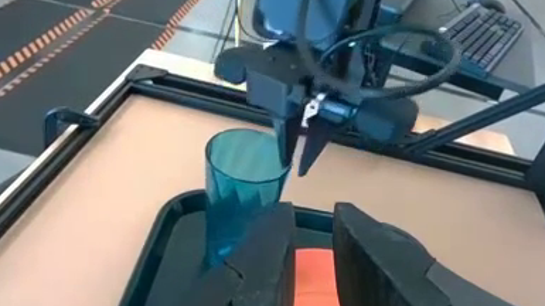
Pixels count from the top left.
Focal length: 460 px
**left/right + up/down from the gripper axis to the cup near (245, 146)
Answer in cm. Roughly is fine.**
left 4 centimetres / down 12 centimetres

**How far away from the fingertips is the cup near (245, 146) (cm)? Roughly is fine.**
40 centimetres

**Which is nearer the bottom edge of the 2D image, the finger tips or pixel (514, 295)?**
pixel (514, 295)

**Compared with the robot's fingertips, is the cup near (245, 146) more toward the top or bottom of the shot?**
top

